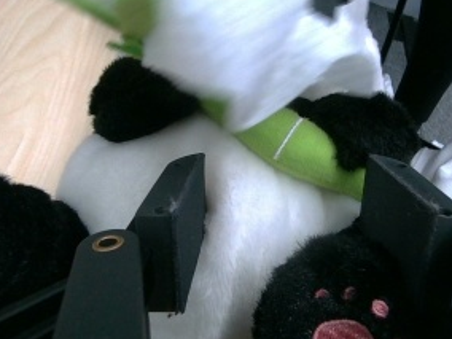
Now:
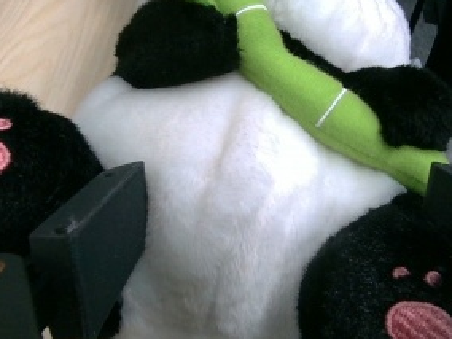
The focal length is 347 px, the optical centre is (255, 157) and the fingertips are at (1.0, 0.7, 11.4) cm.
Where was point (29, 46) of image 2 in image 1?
[20, 79]
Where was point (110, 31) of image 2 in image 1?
[101, 63]
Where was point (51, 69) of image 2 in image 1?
[44, 102]
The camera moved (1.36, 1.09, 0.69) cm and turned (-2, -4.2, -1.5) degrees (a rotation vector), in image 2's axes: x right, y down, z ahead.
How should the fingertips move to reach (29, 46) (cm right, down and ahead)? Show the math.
Match in image 1: (20, 79)
Lens distortion: small
Corrected for the turn = (20, 79) rotated by (2, 4.2, 1.5) degrees = (56, 64)
Disparity in x = 56 - 29 = 27 px
Pixels from centre = 56 - 255 = -199 px
Depth = (focal length × move right - pixels from centre × move ahead) / disparity = (347 × 1.36 - (-199) × 0.69) / 27 = (471.92 - (-137.31)) / 27 = 609.23 / 27 = 22.6 cm
Right of the camera ≈ -14.9 cm
Down from the camera ≈ -7.3 cm
Offset = (right, down, depth) - fingertips = (-14.9, -7.3, 22.6) - (1.0, 0.7, 11.4) = (-15.9, -8.0, 11.2) cm
Between the fingers? no
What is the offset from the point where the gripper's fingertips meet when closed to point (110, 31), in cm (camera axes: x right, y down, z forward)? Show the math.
Match in image 1: (101, 63)
Lens distortion: small
Corrected for the turn = (101, 63) rotated by (2, 4.2, 1.5) degrees = (132, 49)
Disparity in x = 132 - 110 = 22 px
Pixels from centre = 132 - 255 = -123 px
Depth = (focal length × move right - pixels from centre × move ahead) / disparity = (347 × 1.36 - (-123) × 0.69) / 22 = (471.92 - (-84.87)) / 22 = 556.79 / 22 = 25.3 cm
Right of the camera = (x - centre x) × depth / focal length = (110 - 255) × 25.3 / 347 = -10.6 cm
Down from the camera = (y - centre y) × depth / focal length = (31 - 157) × 25.3 / 347 = -9.2 cm
Offset = (right, down, depth) - fingertips = (-10.6, -9.2, 25.3) - (1.0, 0.7, 11.4) = (-11.6, -9.9, 13.9) cm
Between the fingers? no
